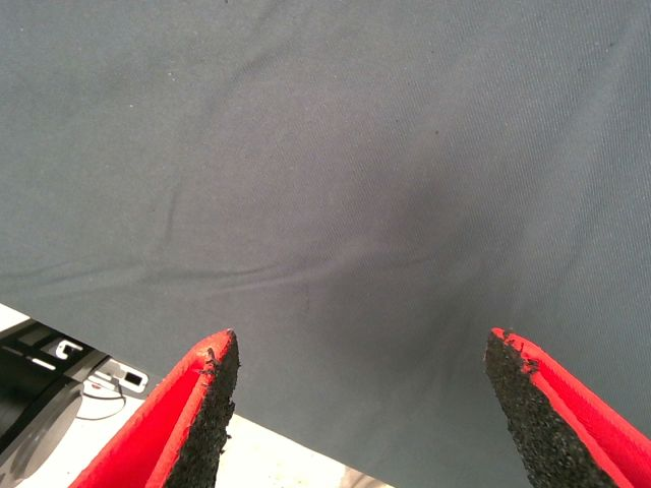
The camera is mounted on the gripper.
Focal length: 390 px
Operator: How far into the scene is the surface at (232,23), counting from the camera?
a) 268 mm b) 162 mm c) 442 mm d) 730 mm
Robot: b
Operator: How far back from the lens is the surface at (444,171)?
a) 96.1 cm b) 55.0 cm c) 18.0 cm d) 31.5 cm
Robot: c
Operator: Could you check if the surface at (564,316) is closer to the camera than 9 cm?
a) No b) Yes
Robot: a
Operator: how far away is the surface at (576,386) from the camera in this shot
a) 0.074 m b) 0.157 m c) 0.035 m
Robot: a
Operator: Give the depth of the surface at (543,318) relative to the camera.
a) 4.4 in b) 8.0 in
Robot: b
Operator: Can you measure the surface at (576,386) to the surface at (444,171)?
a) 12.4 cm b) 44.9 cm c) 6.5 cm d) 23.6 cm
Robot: a
